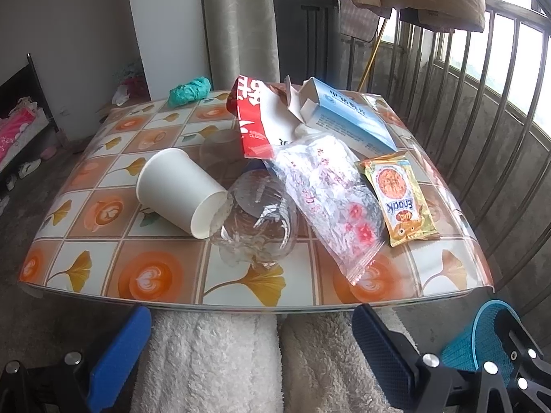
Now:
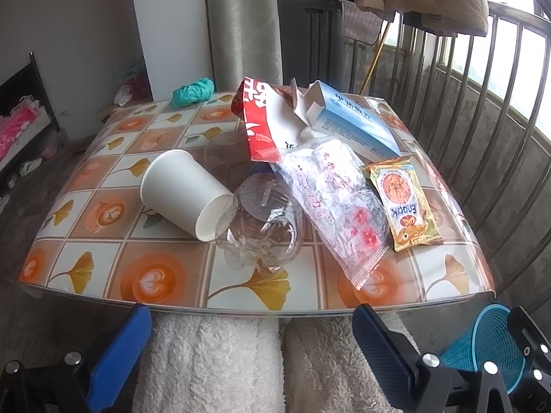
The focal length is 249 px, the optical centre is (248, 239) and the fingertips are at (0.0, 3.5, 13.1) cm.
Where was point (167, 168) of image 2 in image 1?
[163, 167]
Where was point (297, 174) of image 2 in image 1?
[291, 170]
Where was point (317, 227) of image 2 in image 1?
[311, 223]
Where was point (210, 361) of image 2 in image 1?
[208, 358]
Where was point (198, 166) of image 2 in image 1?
[193, 164]
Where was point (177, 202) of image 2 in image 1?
[172, 200]
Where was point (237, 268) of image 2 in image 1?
[233, 264]
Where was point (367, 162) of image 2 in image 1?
[362, 158]
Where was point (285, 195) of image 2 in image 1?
[279, 192]
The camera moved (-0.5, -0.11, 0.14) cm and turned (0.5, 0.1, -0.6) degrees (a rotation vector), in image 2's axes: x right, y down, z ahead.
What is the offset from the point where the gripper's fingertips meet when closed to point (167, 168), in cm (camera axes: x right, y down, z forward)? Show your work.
In image 1: (163, 167)
Lens distortion: small
Without the rotation = (163, 167) rotated by (-0.5, -0.1, 0.6) degrees = (163, 168)
Parallax in x = 163 - 167 = -4 px, too small to triangulate
Depth by eye: about 22.5 cm
Right of the camera: about -7.8 cm
Down from the camera: about -6.8 cm
Offset = (right, down, depth) - fingertips = (-7.8, -6.8, 22.5) - (0.0, 3.5, 13.1) = (-7.8, -10.3, 9.4) cm
Between the fingers? no
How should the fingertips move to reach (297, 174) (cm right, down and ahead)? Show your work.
In image 1: (291, 170)
Lens distortion: small
Without the rotation = (291, 170) rotated by (-0.5, -0.1, 0.6) degrees = (291, 173)
Parallax in x = 291 - 297 = -6 px, too small to triangulate
Depth by eye: about 19.9 cm
Right of the camera: about 4.0 cm
Down from the camera: about -5.4 cm
Offset = (right, down, depth) - fingertips = (4.0, -5.4, 19.9) - (0.0, 3.5, 13.1) = (4.0, -8.9, 6.8) cm
Between the fingers? no
